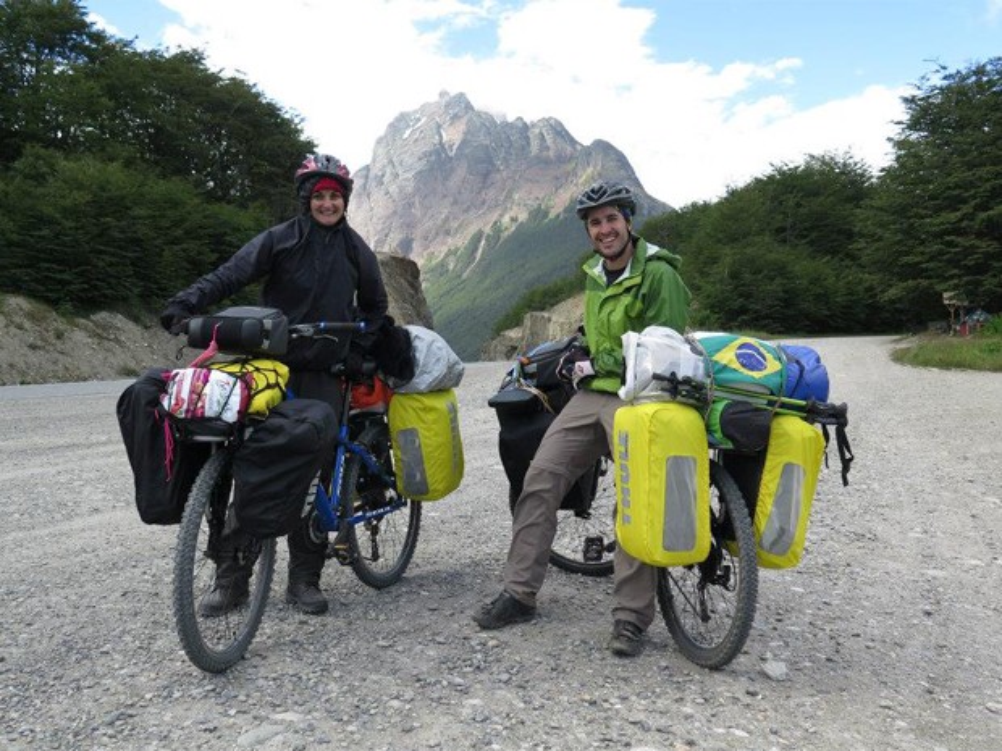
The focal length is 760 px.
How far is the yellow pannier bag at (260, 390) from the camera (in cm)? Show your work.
Edges: (209, 367), (288, 368)
Real span ≈ 33.7 cm
Span in the image = √((288 - 209)² + (368 - 367)²) = 79 px
Depth = focal length · real span / span in the image = 760 · 33.7 / 79 = 324.2 cm
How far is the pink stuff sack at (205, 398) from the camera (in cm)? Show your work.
Edges: (161, 396), (247, 403)
Real span ≈ 35.0 cm
Span in the image = √((247 - 161)² + (403 - 396)²) = 86 px
Depth = focal length · real span / span in the image = 760 · 35.0 / 86 = 309.3 cm
